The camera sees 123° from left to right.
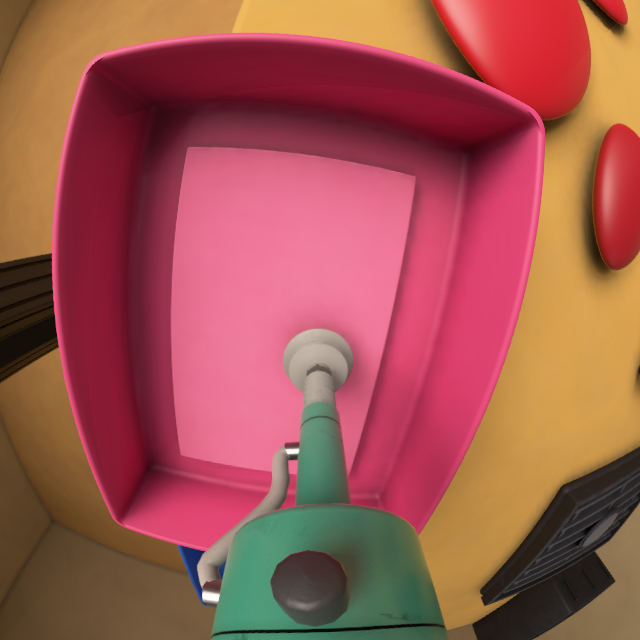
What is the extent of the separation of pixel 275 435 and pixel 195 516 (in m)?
0.11

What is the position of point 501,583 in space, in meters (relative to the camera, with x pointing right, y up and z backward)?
(0.381, -0.553, -0.366)

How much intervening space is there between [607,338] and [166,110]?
51.0 centimetres

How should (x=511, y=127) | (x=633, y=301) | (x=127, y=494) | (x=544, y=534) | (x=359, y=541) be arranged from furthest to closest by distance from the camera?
(x=544, y=534) > (x=633, y=301) > (x=127, y=494) > (x=511, y=127) > (x=359, y=541)

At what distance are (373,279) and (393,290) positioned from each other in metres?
0.02

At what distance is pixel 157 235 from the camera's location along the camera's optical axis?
0.19m

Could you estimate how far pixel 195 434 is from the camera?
0.759 ft

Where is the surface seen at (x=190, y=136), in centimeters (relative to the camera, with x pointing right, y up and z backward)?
(-9.4, 13.3, -17.4)

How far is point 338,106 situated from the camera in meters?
0.16

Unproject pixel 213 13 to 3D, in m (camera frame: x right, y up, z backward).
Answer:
(-0.416, 1.198, -0.668)

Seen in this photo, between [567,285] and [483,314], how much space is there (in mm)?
164

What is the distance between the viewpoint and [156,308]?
0.688ft

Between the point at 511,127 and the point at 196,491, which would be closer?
the point at 511,127

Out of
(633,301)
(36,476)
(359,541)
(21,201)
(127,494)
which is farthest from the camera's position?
(36,476)

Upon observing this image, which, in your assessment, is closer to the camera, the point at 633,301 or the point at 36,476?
the point at 633,301

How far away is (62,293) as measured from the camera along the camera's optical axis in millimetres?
125

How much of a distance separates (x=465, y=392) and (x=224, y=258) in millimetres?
180

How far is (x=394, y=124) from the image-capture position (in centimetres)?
17.5

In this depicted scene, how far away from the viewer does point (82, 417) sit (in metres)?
0.15

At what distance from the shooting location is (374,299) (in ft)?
0.67

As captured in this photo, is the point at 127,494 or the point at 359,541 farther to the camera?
the point at 127,494

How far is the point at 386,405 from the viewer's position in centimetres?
24.1

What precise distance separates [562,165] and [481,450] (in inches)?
12.12
